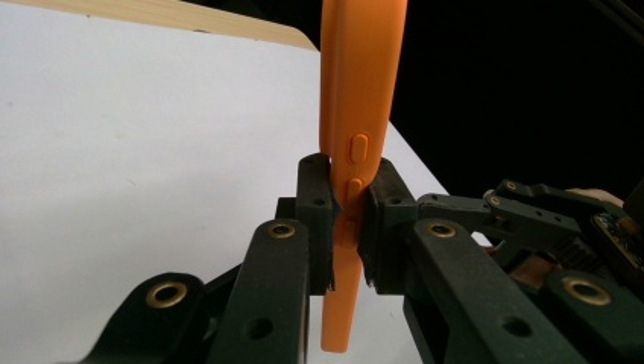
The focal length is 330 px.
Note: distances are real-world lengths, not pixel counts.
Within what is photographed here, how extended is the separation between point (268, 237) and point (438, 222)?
4.1cm

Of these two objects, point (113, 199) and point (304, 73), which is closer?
point (113, 199)

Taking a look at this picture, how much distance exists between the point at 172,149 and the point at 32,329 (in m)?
0.151

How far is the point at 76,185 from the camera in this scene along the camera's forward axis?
0.698ft

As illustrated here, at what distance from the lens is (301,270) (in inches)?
2.53

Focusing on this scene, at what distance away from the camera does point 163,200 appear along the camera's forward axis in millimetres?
241

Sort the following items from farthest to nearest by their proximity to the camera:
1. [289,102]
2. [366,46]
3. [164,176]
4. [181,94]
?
[289,102]
[181,94]
[164,176]
[366,46]

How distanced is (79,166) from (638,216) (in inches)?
12.93

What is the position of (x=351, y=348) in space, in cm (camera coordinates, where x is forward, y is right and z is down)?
(25.9, 2.4, 13.1)

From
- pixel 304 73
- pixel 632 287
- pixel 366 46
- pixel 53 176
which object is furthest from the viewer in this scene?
pixel 304 73

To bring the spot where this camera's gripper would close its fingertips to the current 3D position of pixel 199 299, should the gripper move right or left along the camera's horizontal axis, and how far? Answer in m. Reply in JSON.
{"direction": "left", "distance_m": 0.032}

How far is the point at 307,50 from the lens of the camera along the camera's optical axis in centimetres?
53.4

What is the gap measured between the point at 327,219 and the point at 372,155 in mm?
22

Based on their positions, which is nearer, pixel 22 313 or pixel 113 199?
pixel 22 313

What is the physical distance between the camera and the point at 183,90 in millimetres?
320

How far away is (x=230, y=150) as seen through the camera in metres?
0.309

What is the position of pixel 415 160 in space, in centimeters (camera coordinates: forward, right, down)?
(53.3, 15.2, -3.6)

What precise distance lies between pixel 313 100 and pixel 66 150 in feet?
0.975

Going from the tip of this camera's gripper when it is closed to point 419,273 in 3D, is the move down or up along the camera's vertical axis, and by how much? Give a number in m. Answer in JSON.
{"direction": "down", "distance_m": 0.019}

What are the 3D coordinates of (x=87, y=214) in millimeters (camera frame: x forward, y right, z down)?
(206, -148, 20)

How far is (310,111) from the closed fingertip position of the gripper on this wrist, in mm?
336

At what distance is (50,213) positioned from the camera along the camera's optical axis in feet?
0.641

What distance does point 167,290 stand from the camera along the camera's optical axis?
61 mm

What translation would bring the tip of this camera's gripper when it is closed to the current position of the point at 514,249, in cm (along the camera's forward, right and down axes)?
(6.8, 9.6, 3.5)

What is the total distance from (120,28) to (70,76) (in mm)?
93

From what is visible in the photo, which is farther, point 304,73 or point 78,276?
point 304,73

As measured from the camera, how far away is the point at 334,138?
91 mm
